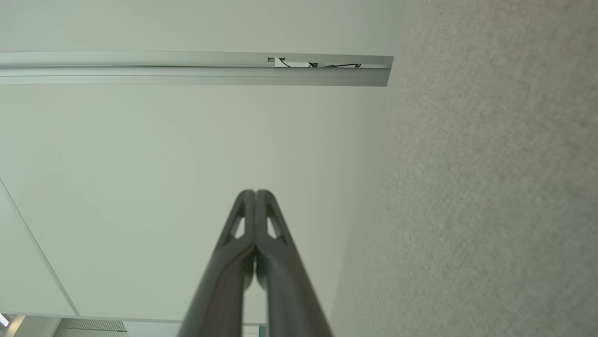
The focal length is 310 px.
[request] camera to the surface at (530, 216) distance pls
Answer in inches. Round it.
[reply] 6
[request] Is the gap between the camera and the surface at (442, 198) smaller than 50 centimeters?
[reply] Yes
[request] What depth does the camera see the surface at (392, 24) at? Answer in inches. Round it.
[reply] 24
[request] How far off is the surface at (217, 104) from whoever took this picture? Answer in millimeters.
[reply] 670
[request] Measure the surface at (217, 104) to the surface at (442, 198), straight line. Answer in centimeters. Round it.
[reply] 55
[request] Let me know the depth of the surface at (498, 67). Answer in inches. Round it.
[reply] 7
